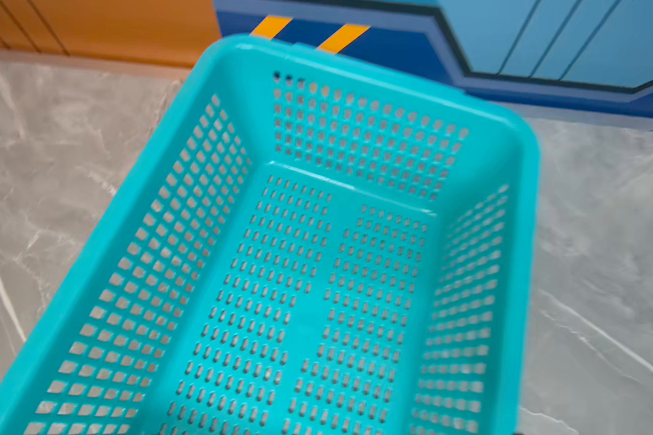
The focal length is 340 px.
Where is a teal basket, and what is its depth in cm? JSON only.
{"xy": [284, 315], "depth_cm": 30.3}
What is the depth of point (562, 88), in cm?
40.6
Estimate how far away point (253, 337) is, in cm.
29.4
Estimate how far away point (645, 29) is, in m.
0.342
